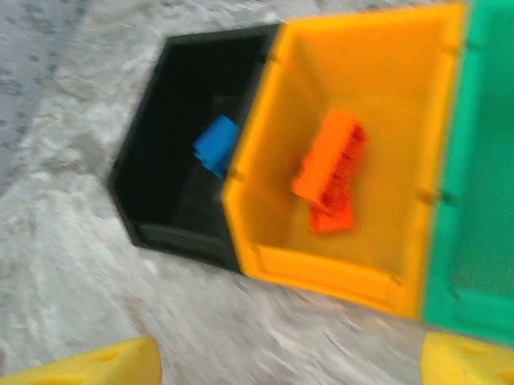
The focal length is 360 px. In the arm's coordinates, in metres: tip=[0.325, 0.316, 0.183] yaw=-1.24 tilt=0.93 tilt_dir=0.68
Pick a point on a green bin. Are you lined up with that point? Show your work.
Green bin: pixel (480, 224)
Where the gripper would land if lowered vertically: (398, 364)
Gap right in the picture: about 0.064 m
Gap up in the picture: about 0.082 m
Picture right, in the arm's axes = (cos(yaw), sin(yaw)) = (cos(-1.24), sin(-1.24)) = (0.325, -0.946)
Picture up, in the arm's axes = (-sin(yaw), cos(yaw)) = (0.946, 0.325)
Move = gap right * picture right + gap up * picture up = 0.064 * (0.325, -0.946) + 0.082 * (0.946, 0.325) = (0.098, -0.034) m
New position = tip + move = (0.325, 0.316) + (0.098, -0.034) = (0.423, 0.282) m
Distance to move = sqrt(0.098^2 + (-0.034)^2) = 0.104 m
Lined up (within 0.02 m)? 0.104 >= 0.02, so no
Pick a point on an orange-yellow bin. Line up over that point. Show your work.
Orange-yellow bin: pixel (359, 271)
Where the gripper would land if lowered vertically: (398, 364)
Gap right in the picture: about -0.007 m
Gap up in the picture: about 0.050 m
Picture right, in the arm's axes = (cos(yaw), sin(yaw)) = (cos(-1.24), sin(-1.24)) = (0.325, -0.946)
Picture up, in the arm's axes = (-sin(yaw), cos(yaw)) = (0.946, 0.325)
Move = gap right * picture right + gap up * picture up = -0.007 * (0.325, -0.946) + 0.050 * (0.946, 0.325) = (0.045, 0.023) m
New position = tip + move = (0.325, 0.316) + (0.045, 0.023) = (0.370, 0.339) m
Distance to move = sqrt(0.045^2 + 0.023^2) = 0.051 m
Already lined up (within 0.02 m)? 0.051 >= 0.02, so no
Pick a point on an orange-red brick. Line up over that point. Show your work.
Orange-red brick: pixel (329, 169)
Where the gripper would land if lowered vertically: (398, 364)
Gap right in the picture: about -0.019 m
Gap up in the picture: about 0.118 m
Picture right, in the arm's axes = (cos(yaw), sin(yaw)) = (cos(-1.24), sin(-1.24)) = (0.325, -0.946)
Picture up, in the arm's axes = (-sin(yaw), cos(yaw)) = (0.946, 0.325)
Move = gap right * picture right + gap up * picture up = -0.019 * (0.325, -0.946) + 0.118 * (0.946, 0.325) = (0.105, 0.056) m
New position = tip + move = (0.325, 0.316) + (0.105, 0.056) = (0.430, 0.372) m
Distance to move = sqrt(0.105^2 + 0.056^2) = 0.119 m
Already lined up (within 0.02 m)? 0.119 >= 0.02, so no
